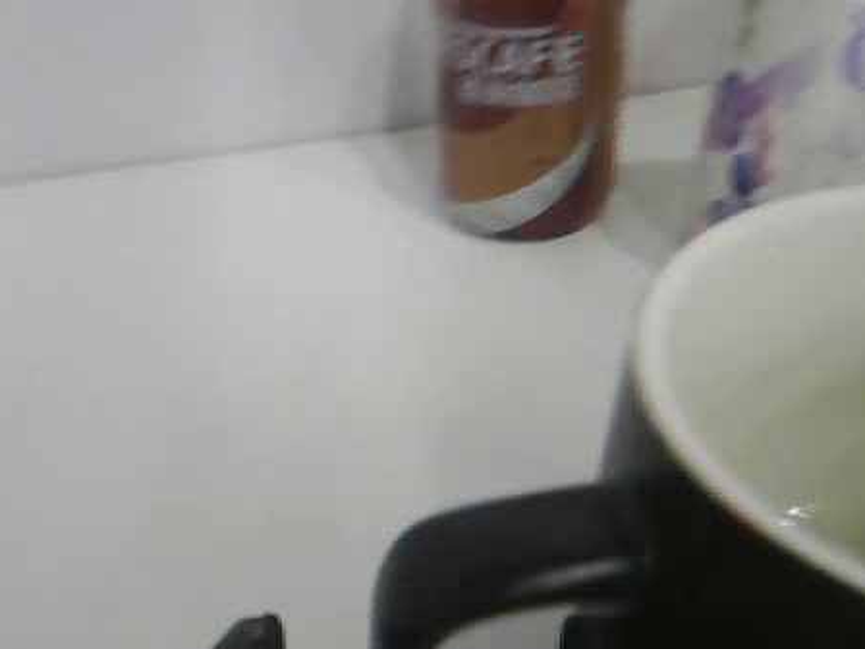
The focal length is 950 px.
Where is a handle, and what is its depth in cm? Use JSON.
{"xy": [464, 568], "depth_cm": 10.4}
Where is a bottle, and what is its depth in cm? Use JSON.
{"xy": [528, 66], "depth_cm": 26.0}
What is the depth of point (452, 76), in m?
0.27
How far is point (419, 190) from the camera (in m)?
0.33
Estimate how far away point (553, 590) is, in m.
0.10
